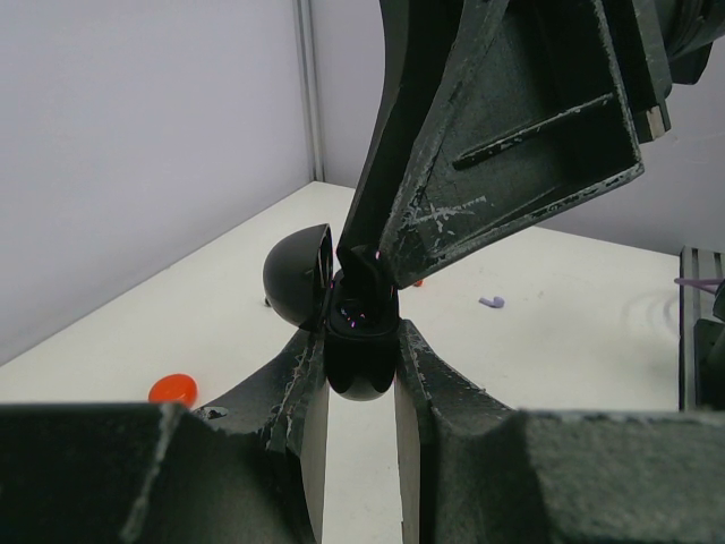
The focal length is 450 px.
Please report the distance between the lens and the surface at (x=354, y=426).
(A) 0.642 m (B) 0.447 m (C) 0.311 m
B
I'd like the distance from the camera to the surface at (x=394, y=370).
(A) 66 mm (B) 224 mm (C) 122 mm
C
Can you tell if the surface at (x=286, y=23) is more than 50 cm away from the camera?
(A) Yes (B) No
A
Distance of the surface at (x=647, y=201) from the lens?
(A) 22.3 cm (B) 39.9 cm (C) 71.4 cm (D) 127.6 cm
C
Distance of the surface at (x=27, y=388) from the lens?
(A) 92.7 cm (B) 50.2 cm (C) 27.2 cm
B
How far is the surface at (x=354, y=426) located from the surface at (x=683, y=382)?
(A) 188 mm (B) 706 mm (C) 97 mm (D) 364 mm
D
